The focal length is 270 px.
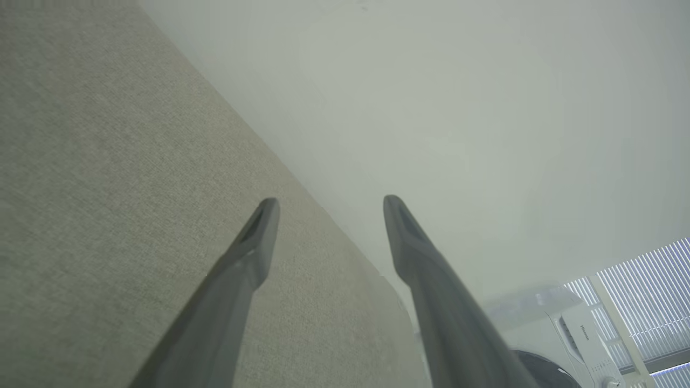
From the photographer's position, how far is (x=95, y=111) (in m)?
0.187

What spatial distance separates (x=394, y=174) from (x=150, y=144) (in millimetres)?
562

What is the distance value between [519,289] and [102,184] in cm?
133.3

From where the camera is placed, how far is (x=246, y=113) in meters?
0.566

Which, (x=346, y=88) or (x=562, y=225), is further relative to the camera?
(x=562, y=225)

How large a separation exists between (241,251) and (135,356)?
135 millimetres

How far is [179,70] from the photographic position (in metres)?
0.313

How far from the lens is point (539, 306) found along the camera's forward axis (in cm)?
104.4

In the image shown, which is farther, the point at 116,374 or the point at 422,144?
the point at 422,144

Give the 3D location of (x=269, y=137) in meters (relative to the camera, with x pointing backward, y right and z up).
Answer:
(-0.603, -0.169, 0.112)

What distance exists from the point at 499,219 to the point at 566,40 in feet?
1.673

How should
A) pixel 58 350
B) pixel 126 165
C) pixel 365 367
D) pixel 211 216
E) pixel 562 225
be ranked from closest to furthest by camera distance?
pixel 58 350
pixel 126 165
pixel 211 216
pixel 365 367
pixel 562 225

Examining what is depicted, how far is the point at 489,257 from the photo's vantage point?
3.055 ft

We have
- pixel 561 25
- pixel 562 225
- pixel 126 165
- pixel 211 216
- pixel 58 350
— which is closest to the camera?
pixel 58 350

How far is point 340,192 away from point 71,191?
581 millimetres

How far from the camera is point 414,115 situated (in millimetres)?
606

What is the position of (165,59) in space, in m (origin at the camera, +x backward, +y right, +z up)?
(-0.299, -0.208, 0.149)

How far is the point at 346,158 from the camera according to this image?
0.652 metres

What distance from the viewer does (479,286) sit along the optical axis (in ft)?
3.374

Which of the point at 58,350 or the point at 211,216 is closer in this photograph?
the point at 58,350

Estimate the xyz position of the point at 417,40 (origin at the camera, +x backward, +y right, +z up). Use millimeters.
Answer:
(-517, 147, 291)

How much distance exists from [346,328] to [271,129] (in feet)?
1.424

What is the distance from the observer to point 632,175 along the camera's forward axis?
2.442 ft
